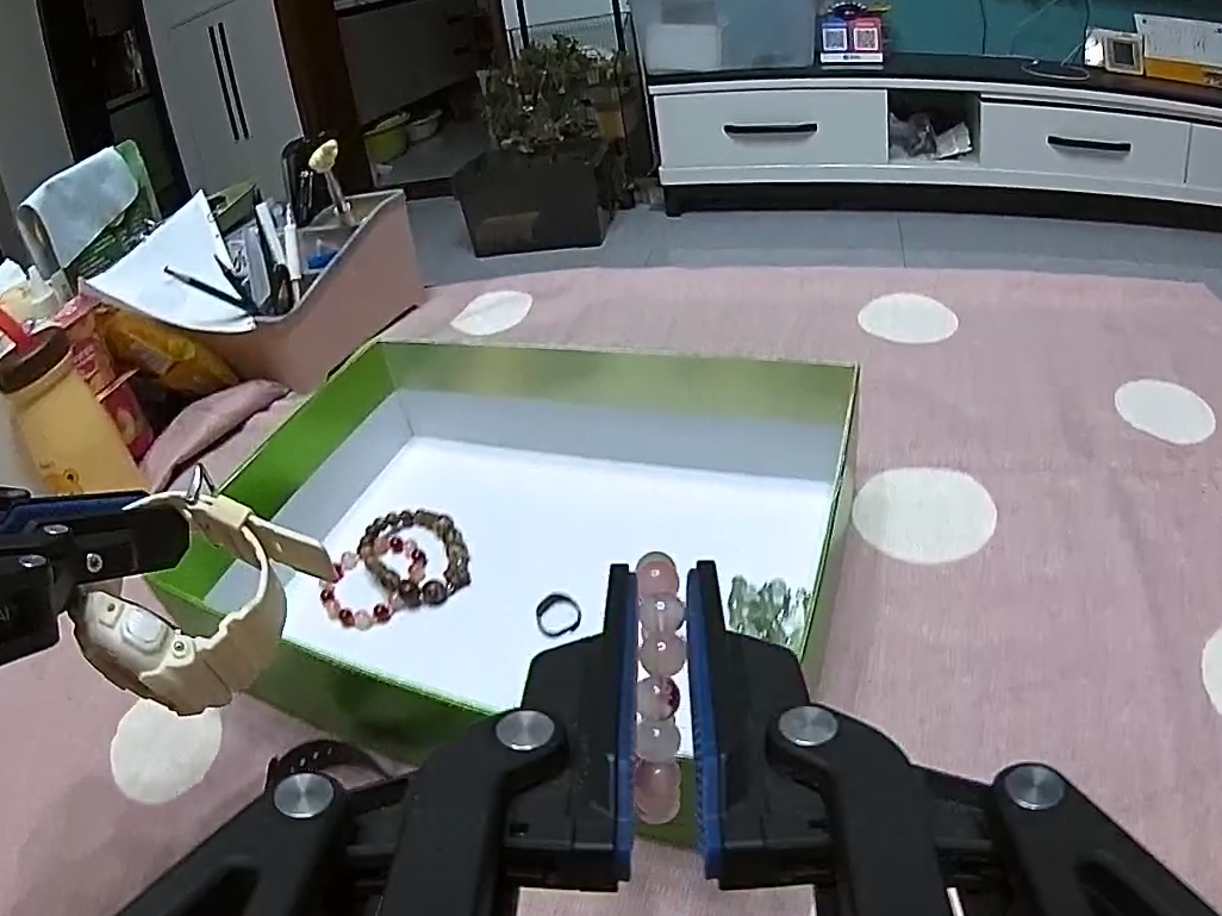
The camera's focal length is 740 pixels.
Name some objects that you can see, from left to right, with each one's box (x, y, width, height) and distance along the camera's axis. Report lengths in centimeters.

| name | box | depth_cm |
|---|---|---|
| green box | [150, 339, 708, 422] | 40.3 |
| pink storage box | [189, 191, 236, 203] | 56.7 |
| brown bead bracelet | [320, 509, 150, 120] | 36.7 |

